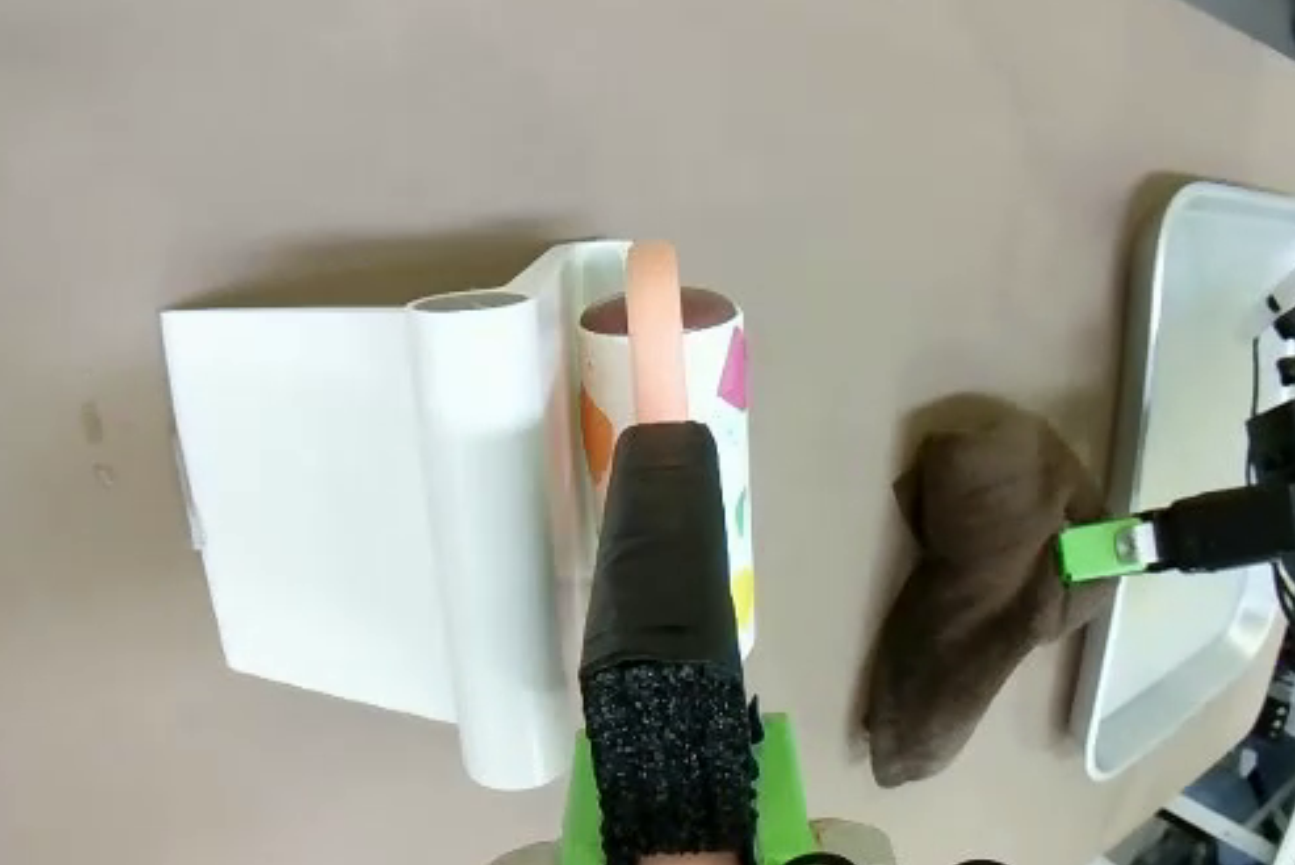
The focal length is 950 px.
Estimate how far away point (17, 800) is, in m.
0.228
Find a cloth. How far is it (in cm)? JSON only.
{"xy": [991, 485], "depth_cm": 37.6}
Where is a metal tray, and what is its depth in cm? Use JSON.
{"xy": [1178, 637], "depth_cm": 61.3}
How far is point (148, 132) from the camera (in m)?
0.199
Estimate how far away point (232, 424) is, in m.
0.219
